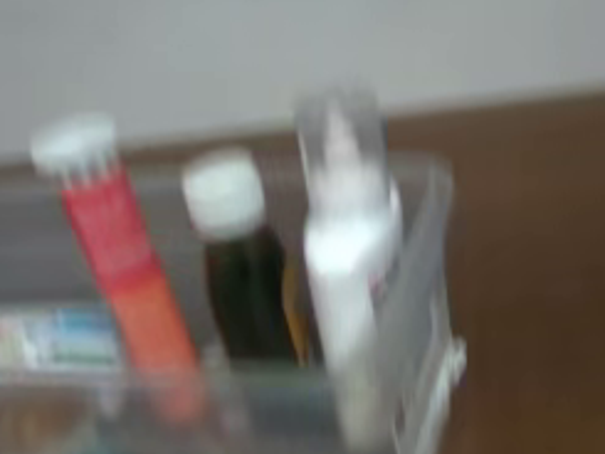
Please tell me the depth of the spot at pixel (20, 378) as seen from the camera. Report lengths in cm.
27.4 centimeters
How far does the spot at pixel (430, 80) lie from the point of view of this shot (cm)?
62.4 centimeters
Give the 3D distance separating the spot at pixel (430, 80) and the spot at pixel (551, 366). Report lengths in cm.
33.0 centimeters
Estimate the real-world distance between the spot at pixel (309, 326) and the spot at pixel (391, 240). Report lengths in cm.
6.4 centimeters
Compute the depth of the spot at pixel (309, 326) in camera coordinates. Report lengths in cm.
33.1 centimeters
